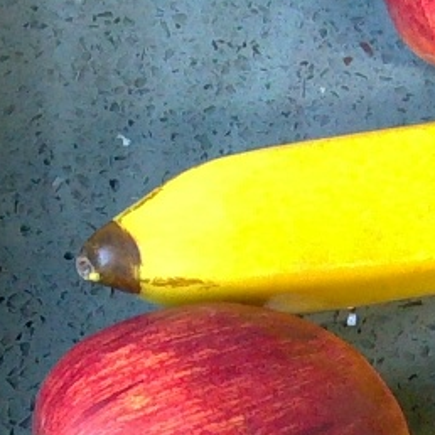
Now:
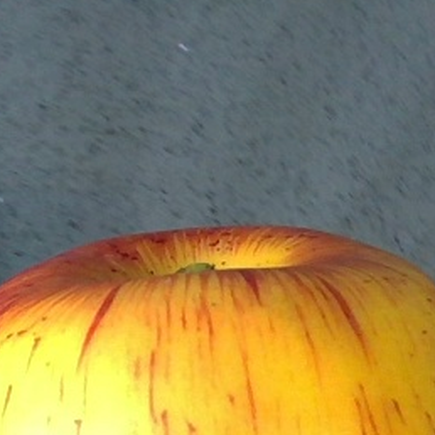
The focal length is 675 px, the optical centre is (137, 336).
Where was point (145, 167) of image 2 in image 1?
out of view
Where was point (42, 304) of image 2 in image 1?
moved
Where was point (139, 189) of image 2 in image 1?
out of view
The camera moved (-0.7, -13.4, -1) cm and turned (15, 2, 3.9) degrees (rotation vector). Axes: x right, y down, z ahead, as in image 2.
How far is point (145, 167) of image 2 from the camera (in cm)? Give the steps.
Same point in image 1: out of view, so can't triangulate
Estimated depth ≈ 27.8 cm
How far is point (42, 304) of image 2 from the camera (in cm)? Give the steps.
Same point in image 1: it moved, so can't triangulate
Estimated depth ≈ 7.8 cm
